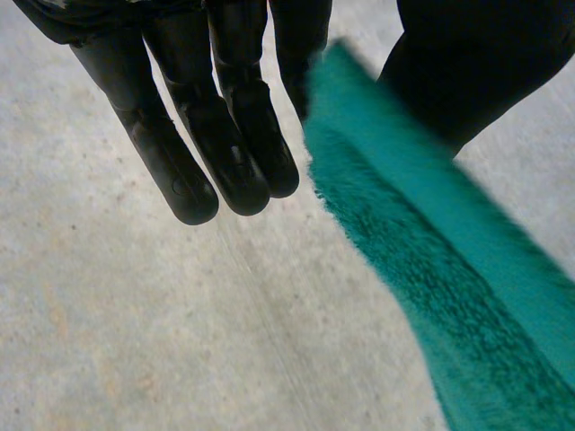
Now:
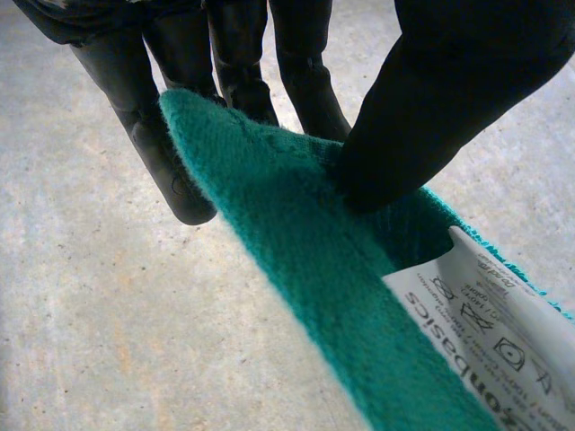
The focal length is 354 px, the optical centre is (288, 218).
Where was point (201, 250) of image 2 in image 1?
[138, 206]
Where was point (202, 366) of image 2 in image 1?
[146, 323]
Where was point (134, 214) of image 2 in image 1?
[58, 170]
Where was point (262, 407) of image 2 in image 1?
[211, 356]
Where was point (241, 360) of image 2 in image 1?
[187, 313]
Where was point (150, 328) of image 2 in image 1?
[86, 288]
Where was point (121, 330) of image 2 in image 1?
[53, 293]
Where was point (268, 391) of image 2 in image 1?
[216, 341]
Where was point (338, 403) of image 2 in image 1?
[286, 346]
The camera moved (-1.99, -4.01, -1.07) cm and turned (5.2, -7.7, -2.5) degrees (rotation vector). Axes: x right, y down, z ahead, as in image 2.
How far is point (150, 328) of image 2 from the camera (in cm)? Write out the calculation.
Match in image 1: (86, 288)
Lens distortion: small
Corrected for the turn = (86, 288) rotated by (-5.2, 7.7, 2.5) degrees = (138, 309)
Parallax in y = 309 - 328 = -19 px
Pixels from centre = 309 - 218 = 91 px
Depth = (focal length * move down - pixels from centre * move ahead) / parallax = (354 * (-4.01) - 91 * (-1.07)) / (-19) = (-1419.54 - (-97.37)) / (-19) = -1322.17 / (-19) = 69.6 cm
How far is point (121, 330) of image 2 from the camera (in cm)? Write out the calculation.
Match in image 1: (53, 293)
Lens distortion: small
Corrected for the turn = (53, 293) rotated by (-5.2, 7.7, 2.5) degrees = (109, 311)
Parallax in y = 311 - 330 = -19 px
Pixels from centre = 311 - 218 = 93 px
Depth = (focal length * move down - pixels from centre * move ahead) / parallax = (354 * (-4.01) - 93 * (-1.07)) / (-19) = (-1419.54 - (-99.51)) / (-19) = -1320.03 / (-19) = 69.5 cm
